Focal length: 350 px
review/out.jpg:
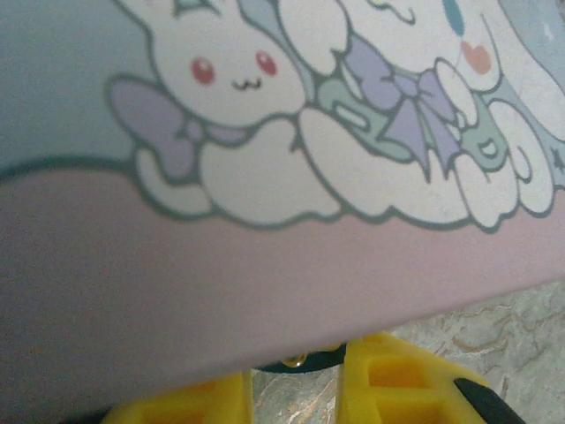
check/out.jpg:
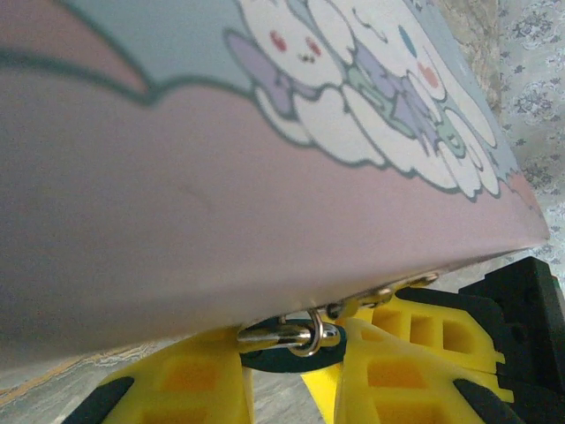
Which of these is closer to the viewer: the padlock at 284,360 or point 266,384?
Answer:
The padlock at 284,360.
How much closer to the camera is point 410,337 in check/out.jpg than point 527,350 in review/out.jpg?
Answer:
83 mm.
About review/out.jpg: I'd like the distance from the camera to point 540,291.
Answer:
229 mm.
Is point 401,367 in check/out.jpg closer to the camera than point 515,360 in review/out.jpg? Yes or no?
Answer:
Yes.
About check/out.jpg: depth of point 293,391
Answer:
202 mm.
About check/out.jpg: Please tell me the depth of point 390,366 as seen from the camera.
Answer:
70 mm.
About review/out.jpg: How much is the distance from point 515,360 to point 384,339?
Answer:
168 mm.
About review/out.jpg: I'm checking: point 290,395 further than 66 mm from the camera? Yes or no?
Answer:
Yes.
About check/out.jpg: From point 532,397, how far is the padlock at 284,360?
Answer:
83 mm.
